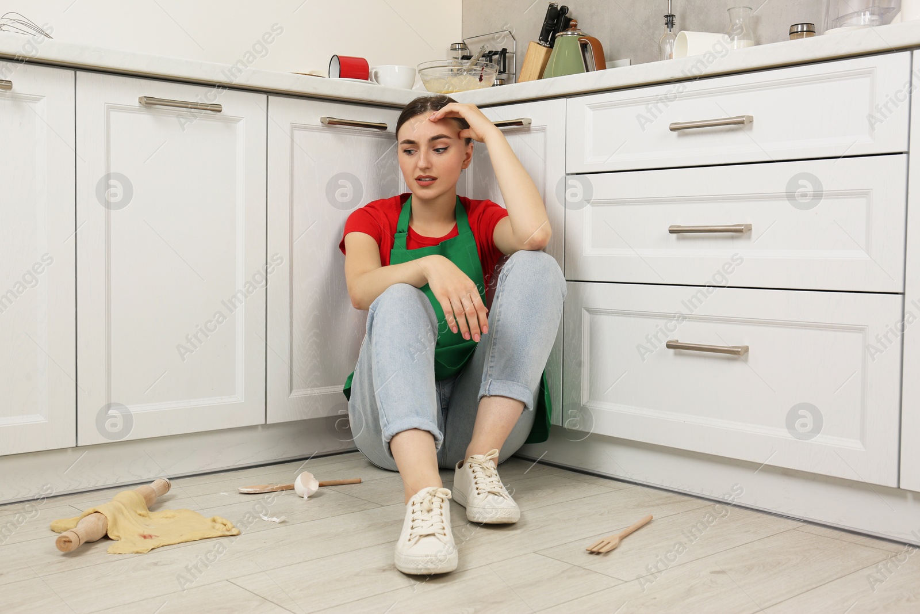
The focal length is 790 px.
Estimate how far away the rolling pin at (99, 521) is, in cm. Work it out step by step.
Edges: (56, 548), (170, 483)
Physical size ≈ 19.4 cm
Size in pixels = √((170 - 56)² + (548 - 483)²) = 131 px
Depth = focal length × physical size / size in pixels = 790 × 19.4 / 131 = 117.0 cm
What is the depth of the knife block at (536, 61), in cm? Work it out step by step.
Edges: (536, 41), (523, 82)
Physical size ≈ 11.3 cm
Size in pixels = √((536 - 523)² + (82 - 41)²) = 43 px
Depth = focal length × physical size / size in pixels = 790 × 11.3 / 43 = 207.6 cm
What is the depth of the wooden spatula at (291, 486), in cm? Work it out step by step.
Edges: (238, 490), (361, 482)
Physical size ≈ 23.4 cm
Size in pixels = √((361 - 238)² + (490 - 482)²) = 123 px
Depth = focal length × physical size / size in pixels = 790 × 23.4 / 123 = 150.3 cm
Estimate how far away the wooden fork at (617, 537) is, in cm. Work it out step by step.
Edges: (587, 552), (653, 518)
Physical size ≈ 11.0 cm
Size in pixels = √((653 - 587)² + (552 - 518)²) = 74 px
Depth = focal length × physical size / size in pixels = 790 × 11.0 / 74 = 117.4 cm
